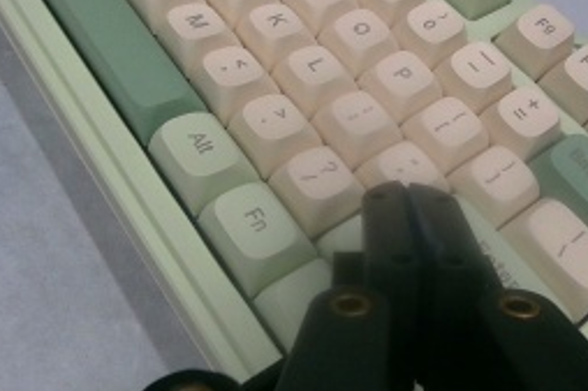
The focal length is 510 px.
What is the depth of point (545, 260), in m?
0.115
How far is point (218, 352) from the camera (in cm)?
10.2
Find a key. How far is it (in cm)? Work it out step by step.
Position in the image: (336, 75)
Opposite edges: (290, 95), (336, 58)
Size in pixels = √((336 − 290)² + (95 − 58)²) = 59 px
Real size ≈ 1.6 cm
Distance from the camera = focal length × real size / size in pixels = 510 × 1.6 / 59 = 13.8 cm
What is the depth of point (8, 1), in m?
0.138
